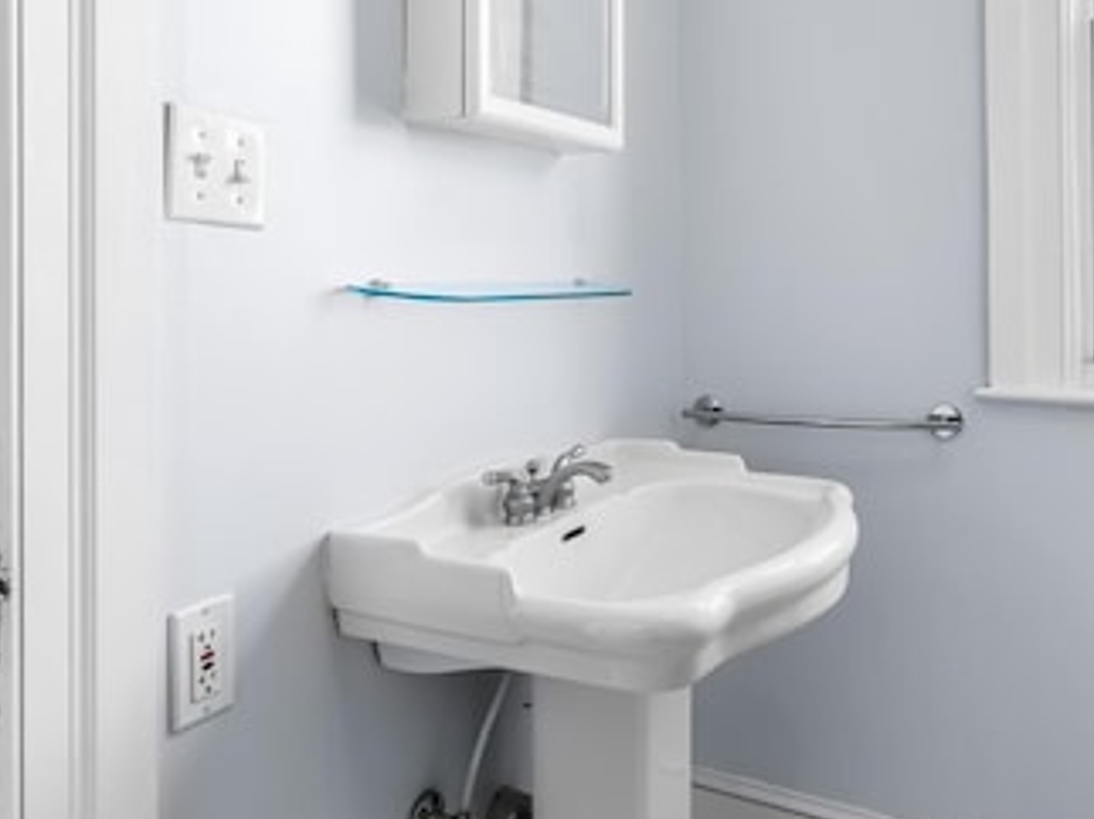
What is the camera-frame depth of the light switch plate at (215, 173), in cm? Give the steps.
Opposite edges: (213, 110), (213, 225)
Physical span across the view ≈ 11.8 cm
Span in pixels = 225 - 110 = 115 px
Focal length ≈ 990 px
Distance = focal length · physical span / span in pixels = 990 · 11.8 / 115 = 101.6 cm
